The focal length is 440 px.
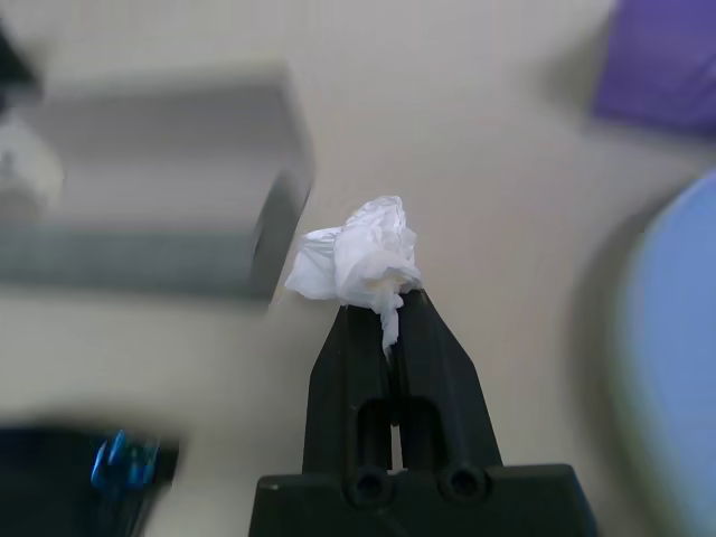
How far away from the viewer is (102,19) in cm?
39.7

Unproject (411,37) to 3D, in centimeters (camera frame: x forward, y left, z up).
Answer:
(30.6, -4.1, 16.1)

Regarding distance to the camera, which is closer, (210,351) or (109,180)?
(210,351)

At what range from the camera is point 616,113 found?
21.0 centimetres

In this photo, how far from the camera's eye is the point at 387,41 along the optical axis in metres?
0.305

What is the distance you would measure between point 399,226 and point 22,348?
0.162m

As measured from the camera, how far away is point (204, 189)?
229mm

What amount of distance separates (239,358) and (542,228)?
13.5 cm

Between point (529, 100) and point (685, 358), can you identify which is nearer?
point (685, 358)

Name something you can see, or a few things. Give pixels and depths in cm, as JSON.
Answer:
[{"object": "crumpled white tissue", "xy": [358, 258], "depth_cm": 11.3}]

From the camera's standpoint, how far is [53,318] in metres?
0.185

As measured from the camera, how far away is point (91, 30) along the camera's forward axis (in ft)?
1.258

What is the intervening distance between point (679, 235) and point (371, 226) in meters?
0.116

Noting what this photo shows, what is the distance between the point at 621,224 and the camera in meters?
0.184

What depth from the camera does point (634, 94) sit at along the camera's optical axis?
0.654 feet

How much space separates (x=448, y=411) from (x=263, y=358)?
0.325ft

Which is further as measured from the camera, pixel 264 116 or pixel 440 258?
pixel 264 116

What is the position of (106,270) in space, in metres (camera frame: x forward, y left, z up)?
(0.179, 0.100, -0.001)
